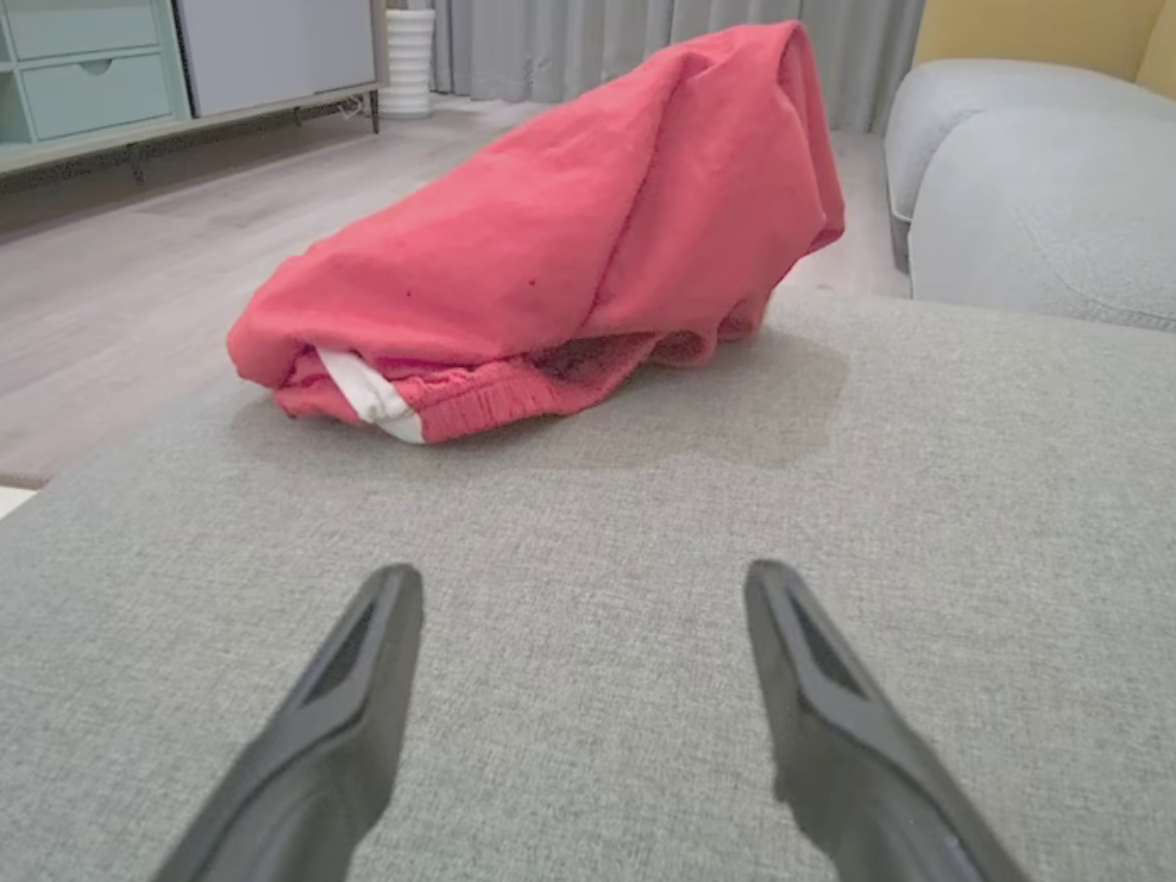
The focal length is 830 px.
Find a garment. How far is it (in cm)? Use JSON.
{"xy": [598, 251], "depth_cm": 27.6}
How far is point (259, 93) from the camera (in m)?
2.217
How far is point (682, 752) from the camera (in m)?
0.189
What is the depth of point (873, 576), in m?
0.234
